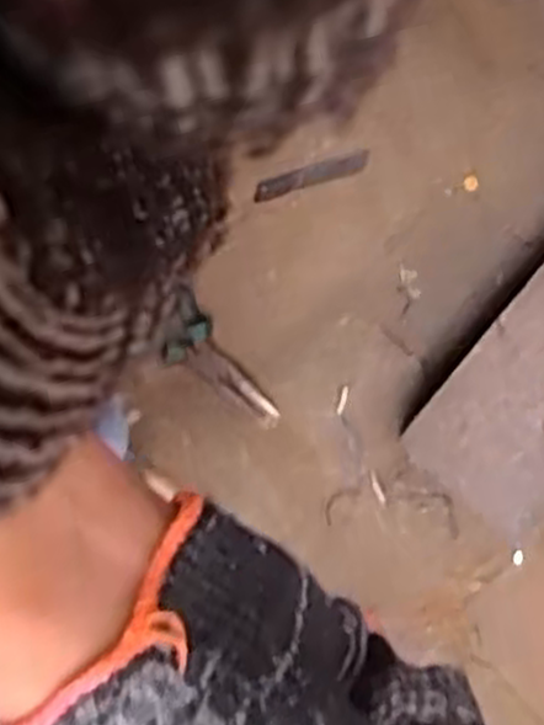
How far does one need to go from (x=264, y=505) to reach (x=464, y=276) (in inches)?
8.85

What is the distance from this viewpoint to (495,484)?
69.5cm

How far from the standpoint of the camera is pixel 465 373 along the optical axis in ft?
2.277

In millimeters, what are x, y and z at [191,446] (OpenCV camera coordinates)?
(-57, 58, 757)

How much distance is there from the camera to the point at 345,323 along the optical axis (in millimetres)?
759

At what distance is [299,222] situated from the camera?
77.7cm

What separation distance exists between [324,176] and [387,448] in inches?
8.71

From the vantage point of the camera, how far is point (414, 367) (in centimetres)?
74.2

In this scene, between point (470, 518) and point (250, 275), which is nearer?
point (470, 518)

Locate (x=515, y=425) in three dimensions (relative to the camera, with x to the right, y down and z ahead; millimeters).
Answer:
(174, 45, 686)

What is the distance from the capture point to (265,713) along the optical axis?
0.665 ft

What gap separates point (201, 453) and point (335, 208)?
0.214 m

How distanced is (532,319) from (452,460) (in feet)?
0.380

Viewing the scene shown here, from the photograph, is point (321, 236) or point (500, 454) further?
point (321, 236)

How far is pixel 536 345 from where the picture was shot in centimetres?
68.6

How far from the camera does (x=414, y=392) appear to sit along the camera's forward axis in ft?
2.433

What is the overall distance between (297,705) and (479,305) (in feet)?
1.823

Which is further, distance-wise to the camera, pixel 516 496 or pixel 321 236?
pixel 321 236

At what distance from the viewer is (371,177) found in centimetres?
76.3

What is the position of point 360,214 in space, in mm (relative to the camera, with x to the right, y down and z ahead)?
(71, -118, 767)

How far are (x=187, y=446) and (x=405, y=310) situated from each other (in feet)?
0.628
